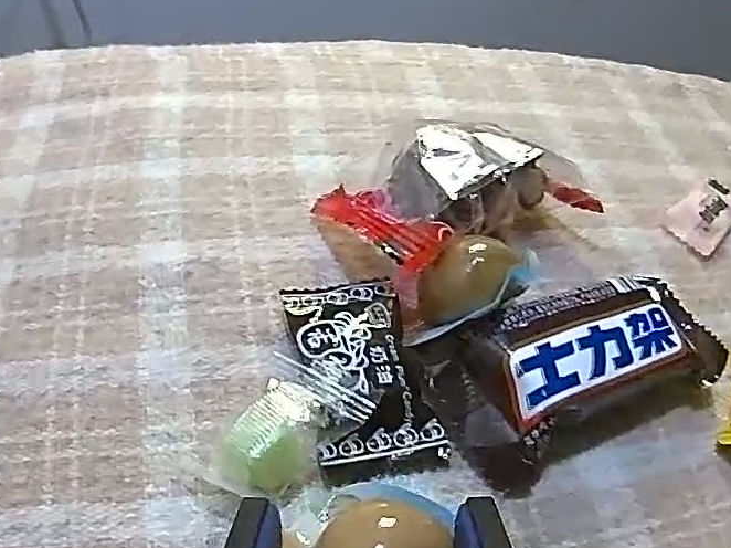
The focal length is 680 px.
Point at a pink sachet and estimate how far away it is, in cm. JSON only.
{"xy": [710, 212], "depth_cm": 22.5}
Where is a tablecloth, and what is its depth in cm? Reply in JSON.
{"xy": [117, 229], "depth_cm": 18.1}
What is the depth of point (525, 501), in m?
0.146
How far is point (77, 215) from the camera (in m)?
0.183
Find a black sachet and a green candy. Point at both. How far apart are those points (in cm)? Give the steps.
Black sachet: pixel (371, 383), depth: about 14.8 cm
Green candy: pixel (261, 450), depth: about 13.4 cm
Difference across the image: about 2.6 cm
Depth difference = 14.8 - 13.4 = 1.4 cm
Total distance = sqrt(difference across the image^2 + depth difference^2) = sqrt(2.6^2 + 1.4^2) = 3.0 cm
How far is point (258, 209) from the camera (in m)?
0.194
